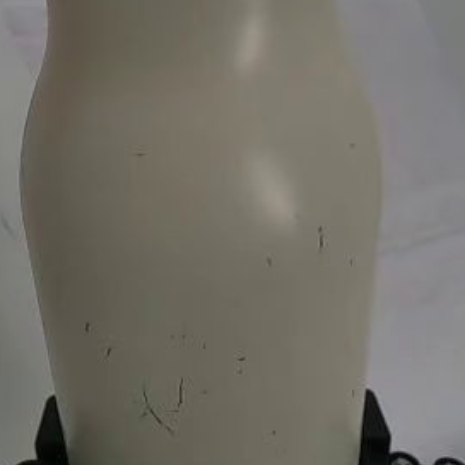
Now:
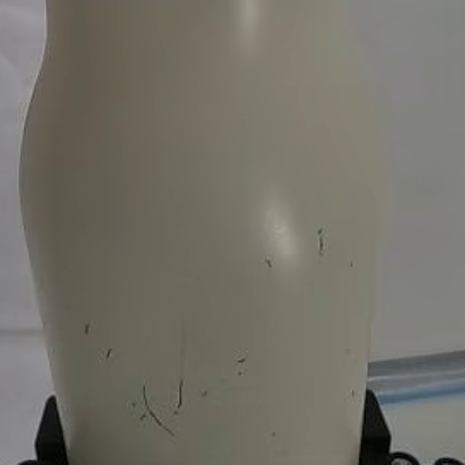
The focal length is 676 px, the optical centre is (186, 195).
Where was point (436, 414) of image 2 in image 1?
out of view
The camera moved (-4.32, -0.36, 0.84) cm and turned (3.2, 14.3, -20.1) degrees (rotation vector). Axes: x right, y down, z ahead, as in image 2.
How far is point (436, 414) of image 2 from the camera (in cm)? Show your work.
Match in image 1: out of view, so can't triangulate
Depth by eye ≈ 80.6 cm
